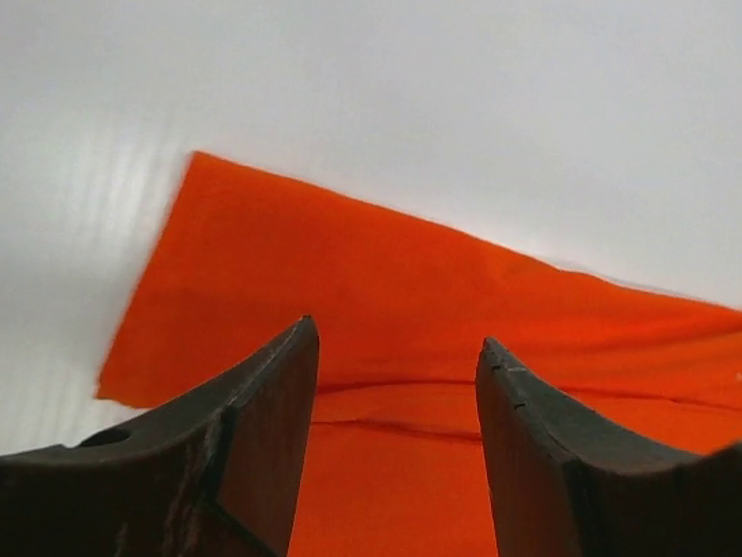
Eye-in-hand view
(1) What lateral correction lines the TCP up with the orange fabric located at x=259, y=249, in cm? Round it. Leave out the unit. Count right as positive.
Solution: -5
(2) How far ahead of your fingertips is the orange fabric, counting only the way the gripper faces, in cm? Round it. Leave out the unit.
Solution: 6
